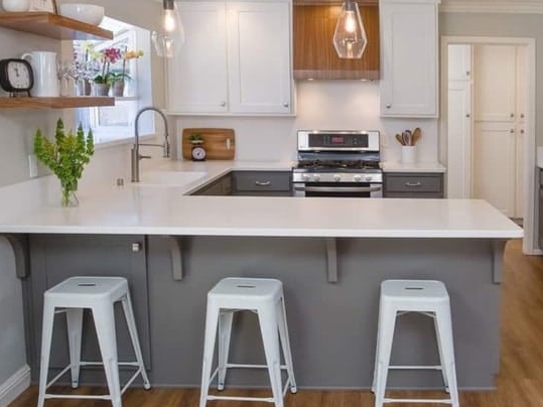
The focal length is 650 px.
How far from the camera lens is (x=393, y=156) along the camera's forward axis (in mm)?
5276

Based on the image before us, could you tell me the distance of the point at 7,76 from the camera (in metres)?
2.70

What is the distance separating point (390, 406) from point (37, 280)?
1659mm

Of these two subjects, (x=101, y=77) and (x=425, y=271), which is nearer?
(x=425, y=271)

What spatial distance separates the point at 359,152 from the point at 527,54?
161cm

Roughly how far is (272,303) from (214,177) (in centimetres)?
190

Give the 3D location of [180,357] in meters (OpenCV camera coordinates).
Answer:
(-0.41, 0.69, 3.03)

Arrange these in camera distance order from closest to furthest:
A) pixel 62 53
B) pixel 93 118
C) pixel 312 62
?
pixel 62 53 < pixel 93 118 < pixel 312 62

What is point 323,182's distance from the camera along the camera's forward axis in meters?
4.85

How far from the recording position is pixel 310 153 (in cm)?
528

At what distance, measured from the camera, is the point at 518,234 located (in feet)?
8.14

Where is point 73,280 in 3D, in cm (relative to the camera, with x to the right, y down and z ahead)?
(-84, 33, 286)

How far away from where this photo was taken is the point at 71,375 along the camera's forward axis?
10.1 feet

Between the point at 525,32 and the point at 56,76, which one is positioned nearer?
the point at 56,76

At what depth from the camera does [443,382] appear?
9.59 feet

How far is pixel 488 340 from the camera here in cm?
288

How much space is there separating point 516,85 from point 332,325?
4761 millimetres

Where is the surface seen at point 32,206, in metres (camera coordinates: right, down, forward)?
(-1.08, 0.01, 3.06)

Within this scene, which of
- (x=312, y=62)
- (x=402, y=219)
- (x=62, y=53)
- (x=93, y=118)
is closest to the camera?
(x=402, y=219)

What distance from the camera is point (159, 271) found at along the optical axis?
2.99 m

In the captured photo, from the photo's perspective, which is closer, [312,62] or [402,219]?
[402,219]

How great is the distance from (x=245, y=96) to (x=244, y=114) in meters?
0.14

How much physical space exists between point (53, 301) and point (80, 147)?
742 mm
